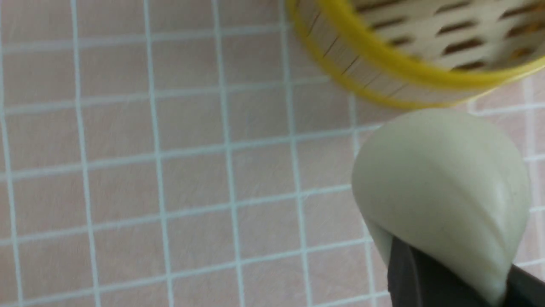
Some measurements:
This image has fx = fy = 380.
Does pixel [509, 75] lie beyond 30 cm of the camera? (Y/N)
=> N
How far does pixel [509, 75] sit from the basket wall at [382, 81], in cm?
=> about 7.7 cm
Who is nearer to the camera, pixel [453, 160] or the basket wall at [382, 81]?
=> pixel [453, 160]
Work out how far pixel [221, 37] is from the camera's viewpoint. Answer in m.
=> about 0.288 m
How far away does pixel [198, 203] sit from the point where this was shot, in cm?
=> about 27.9 cm
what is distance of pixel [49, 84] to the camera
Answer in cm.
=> about 26.8 cm
